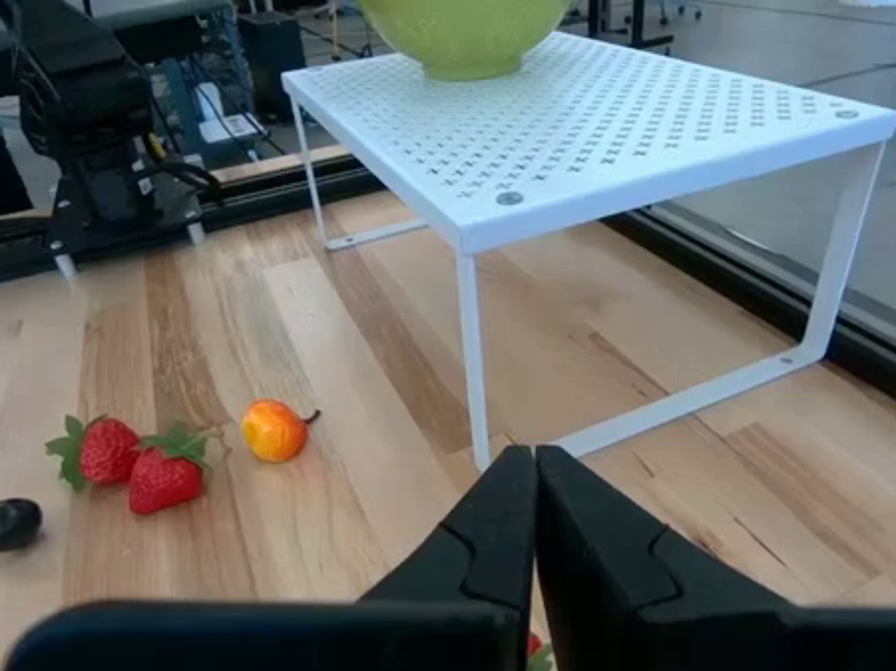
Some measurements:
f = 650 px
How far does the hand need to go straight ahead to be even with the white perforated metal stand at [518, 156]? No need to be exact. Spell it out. twenty centimetres
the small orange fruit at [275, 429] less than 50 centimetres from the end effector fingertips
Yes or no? yes
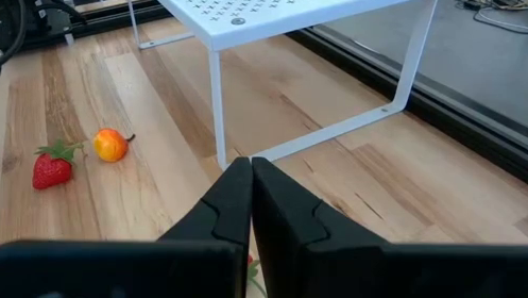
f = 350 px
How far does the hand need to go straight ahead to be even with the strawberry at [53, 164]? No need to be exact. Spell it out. seventeen centimetres
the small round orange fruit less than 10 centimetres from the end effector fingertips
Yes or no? no
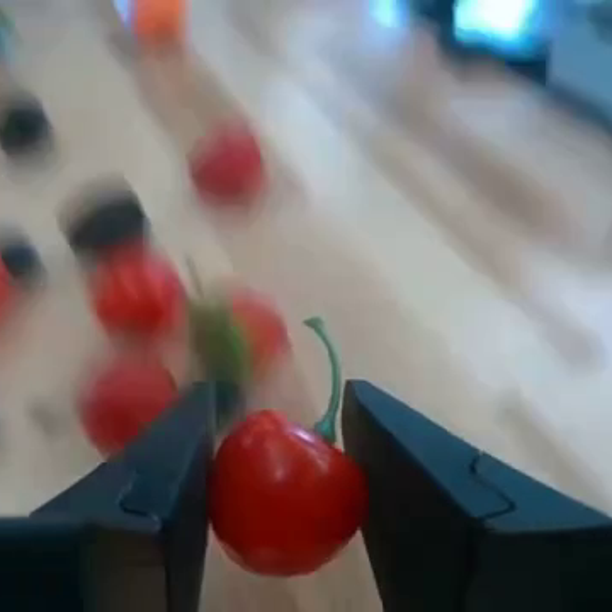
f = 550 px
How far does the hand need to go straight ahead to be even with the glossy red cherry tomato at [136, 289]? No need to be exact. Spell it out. four centimetres
